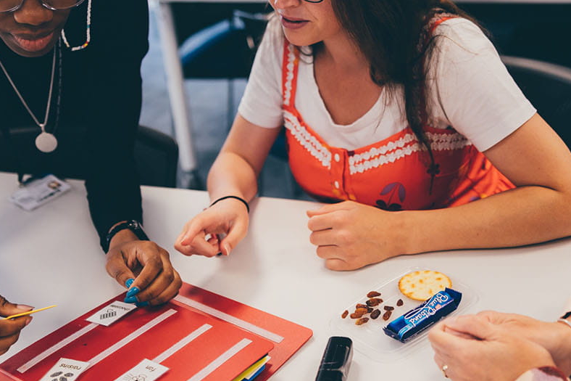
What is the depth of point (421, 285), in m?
1.03
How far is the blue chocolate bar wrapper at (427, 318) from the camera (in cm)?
94.7
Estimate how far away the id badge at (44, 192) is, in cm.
139.6
